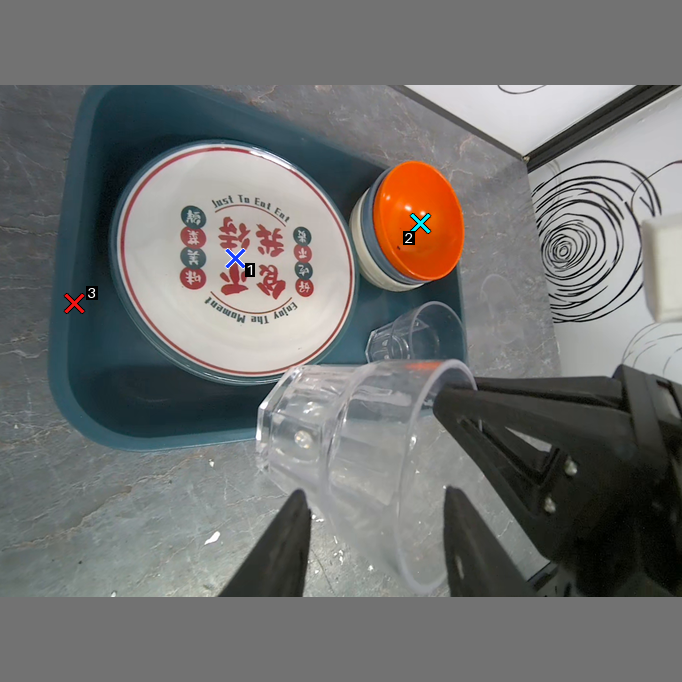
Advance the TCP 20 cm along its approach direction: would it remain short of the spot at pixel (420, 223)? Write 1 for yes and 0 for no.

1

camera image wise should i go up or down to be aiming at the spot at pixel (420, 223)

up

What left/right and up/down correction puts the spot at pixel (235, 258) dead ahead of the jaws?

12.4 cm to the left, 0.3 cm up

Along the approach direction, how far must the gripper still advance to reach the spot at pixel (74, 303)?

11.4 cm

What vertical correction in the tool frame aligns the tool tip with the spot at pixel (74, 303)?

1.0 cm up

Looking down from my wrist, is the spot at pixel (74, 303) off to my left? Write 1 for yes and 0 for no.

1

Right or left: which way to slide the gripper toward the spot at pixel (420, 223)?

right

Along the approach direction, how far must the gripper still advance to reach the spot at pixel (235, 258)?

21.8 cm

